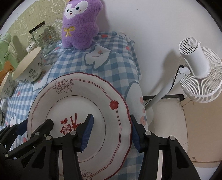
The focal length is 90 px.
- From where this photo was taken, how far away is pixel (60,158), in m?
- ~0.090 metres.
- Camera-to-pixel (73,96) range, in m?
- ~0.139 metres.
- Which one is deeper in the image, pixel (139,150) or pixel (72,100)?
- Pixel (72,100).
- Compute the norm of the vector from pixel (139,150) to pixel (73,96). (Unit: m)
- ~0.128 metres.
